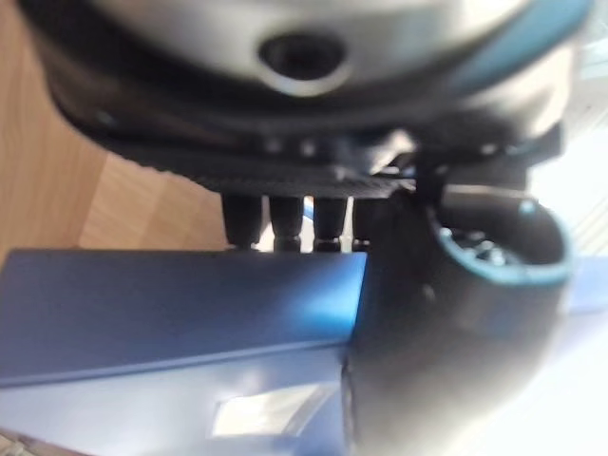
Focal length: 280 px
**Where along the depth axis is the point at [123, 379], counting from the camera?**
3.1 inches.

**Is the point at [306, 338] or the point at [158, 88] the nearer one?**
The point at [158, 88] sits closer.

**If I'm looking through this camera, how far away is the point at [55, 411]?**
3.1 inches or so.

